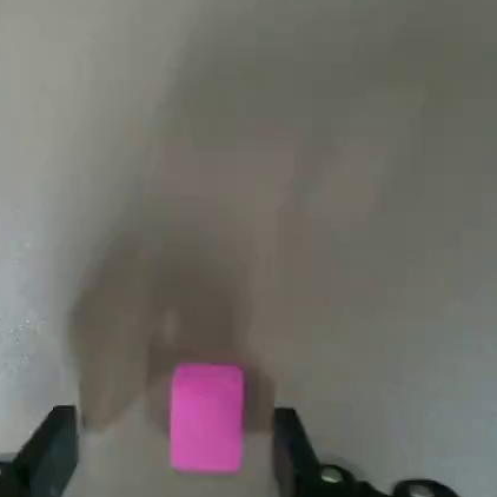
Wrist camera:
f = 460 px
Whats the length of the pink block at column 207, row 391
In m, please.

That's around 0.034m.

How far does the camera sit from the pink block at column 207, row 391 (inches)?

The camera is 5.6in from the pink block at column 207, row 391.

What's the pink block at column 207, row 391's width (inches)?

Approximately 0.9in.

